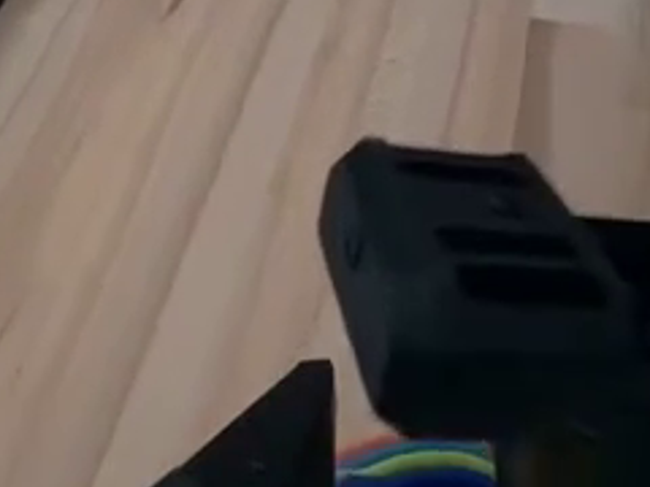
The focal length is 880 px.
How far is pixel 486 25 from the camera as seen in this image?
404 mm

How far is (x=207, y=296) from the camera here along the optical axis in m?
0.326

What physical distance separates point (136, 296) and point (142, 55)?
130mm

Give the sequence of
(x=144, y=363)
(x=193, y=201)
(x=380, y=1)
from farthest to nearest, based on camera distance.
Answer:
(x=380, y=1) → (x=193, y=201) → (x=144, y=363)

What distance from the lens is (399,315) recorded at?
0.107m

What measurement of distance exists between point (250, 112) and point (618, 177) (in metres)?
0.156

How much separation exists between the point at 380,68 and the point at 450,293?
29.5 centimetres

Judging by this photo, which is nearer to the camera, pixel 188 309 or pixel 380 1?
pixel 188 309

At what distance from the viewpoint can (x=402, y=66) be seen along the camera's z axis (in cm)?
39.1

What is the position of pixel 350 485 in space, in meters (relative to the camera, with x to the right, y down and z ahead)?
(0.006, 0.058, 0.209)

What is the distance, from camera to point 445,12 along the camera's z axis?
410mm

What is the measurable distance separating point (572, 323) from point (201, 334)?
0.221 metres

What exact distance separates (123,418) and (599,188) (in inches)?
7.94

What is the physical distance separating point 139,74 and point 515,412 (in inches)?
12.62

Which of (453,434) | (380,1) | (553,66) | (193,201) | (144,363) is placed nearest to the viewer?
(453,434)

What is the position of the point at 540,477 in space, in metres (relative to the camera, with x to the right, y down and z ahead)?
(0.023, 0.025, 0.091)

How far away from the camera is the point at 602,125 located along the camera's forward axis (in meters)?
0.365

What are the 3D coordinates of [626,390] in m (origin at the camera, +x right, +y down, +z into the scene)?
(0.039, 0.019, 0.112)

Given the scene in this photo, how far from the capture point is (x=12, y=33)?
0.414 metres

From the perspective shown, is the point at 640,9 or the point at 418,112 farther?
the point at 640,9

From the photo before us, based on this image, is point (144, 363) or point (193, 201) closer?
point (144, 363)

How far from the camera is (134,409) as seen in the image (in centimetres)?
30.1

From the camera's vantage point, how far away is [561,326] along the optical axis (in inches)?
4.31
